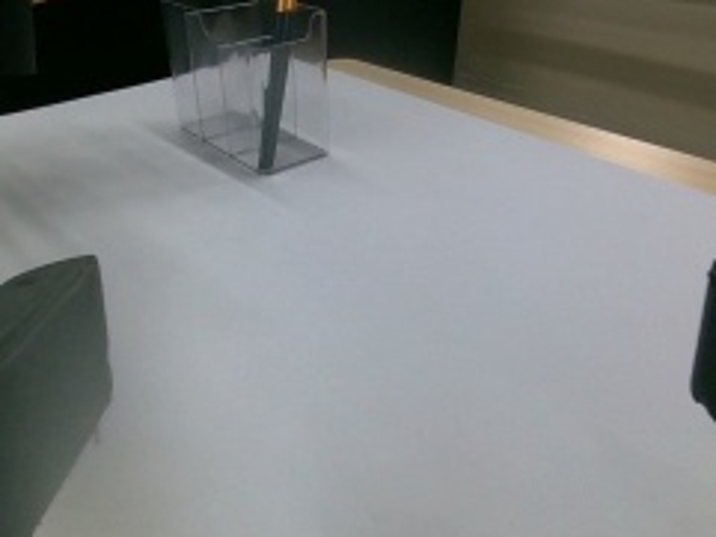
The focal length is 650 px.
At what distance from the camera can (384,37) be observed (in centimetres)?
125.7

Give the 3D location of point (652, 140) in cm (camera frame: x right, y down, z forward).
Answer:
(70.3, -30.6, 154.2)

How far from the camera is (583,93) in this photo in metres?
1.626

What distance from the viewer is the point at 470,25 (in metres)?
1.790

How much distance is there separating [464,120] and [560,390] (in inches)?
12.13

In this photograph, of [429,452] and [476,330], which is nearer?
[429,452]

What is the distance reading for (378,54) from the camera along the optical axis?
4.157ft

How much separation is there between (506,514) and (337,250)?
179mm

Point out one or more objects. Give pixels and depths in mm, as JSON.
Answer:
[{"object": "holder", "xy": [245, 78], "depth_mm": 404}]

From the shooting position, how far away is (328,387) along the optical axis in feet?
0.868

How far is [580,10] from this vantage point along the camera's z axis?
1.549 meters

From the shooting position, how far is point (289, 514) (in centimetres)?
21.5

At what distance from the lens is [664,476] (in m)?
0.225

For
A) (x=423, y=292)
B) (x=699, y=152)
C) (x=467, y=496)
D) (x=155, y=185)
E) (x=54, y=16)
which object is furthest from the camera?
(x=699, y=152)

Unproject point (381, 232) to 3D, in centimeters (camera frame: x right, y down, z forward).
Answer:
(1.3, -2.1, 37.0)

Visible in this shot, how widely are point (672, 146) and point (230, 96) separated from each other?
137.3 centimetres

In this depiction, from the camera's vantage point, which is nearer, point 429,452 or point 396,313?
point 429,452

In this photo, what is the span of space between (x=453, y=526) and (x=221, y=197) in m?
0.267
